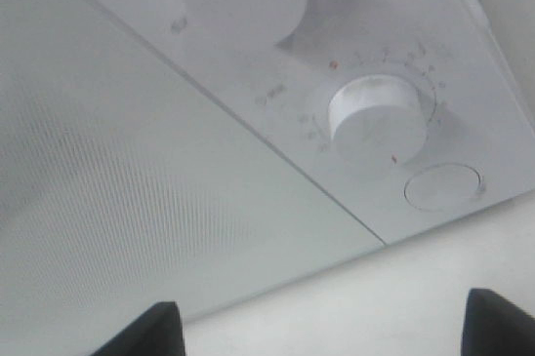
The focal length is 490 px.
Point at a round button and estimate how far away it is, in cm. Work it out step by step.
Position in the image: (441, 187)
Endpoints: (407, 200), (479, 174)
Apparent span = √((479 - 407)² + (200 - 174)²) = 77 px
Real span ≈ 3.5 cm
Depth = focal length × real span / apparent span = 490 × 3.5 / 77 = 22.3 cm
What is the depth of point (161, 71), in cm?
18.2
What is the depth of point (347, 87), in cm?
18.4
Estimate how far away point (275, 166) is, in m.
0.22
